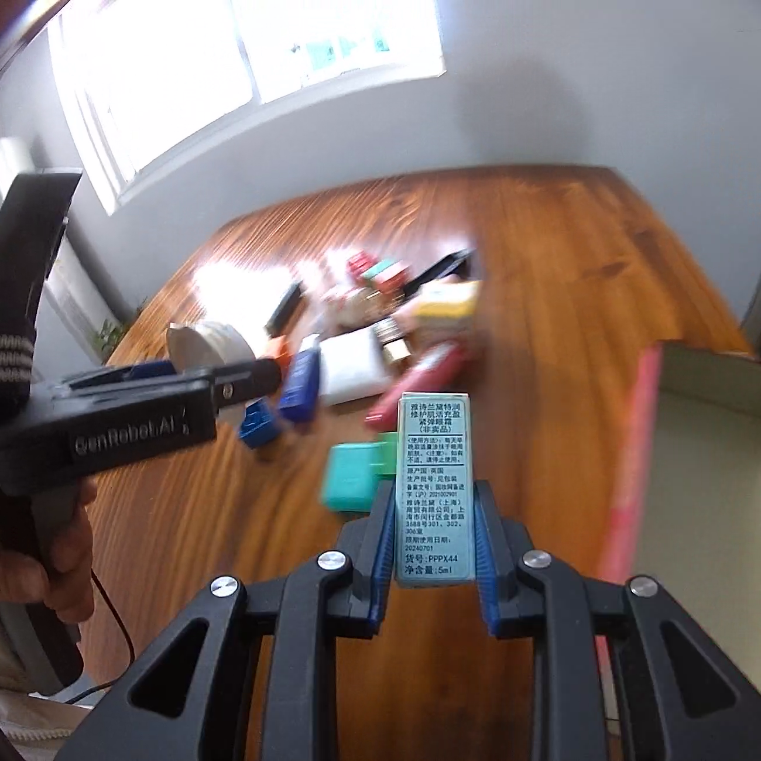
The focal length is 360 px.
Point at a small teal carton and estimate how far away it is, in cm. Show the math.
Position in the image: (435, 486)
Endpoints: (395, 490), (473, 489)
Apparent size = √((473 − 395)² + (490 − 489)²) = 78 px
Real size ≈ 2.4 cm
Distance from the camera = focal length × real size ÷ apparent size = 360 × 2.4 ÷ 78 = 11.1 cm
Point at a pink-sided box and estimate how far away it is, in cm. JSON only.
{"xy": [732, 498], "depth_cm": 18.3}
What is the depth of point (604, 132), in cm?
56.9
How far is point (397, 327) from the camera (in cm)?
32.1
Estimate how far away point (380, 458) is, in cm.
23.7
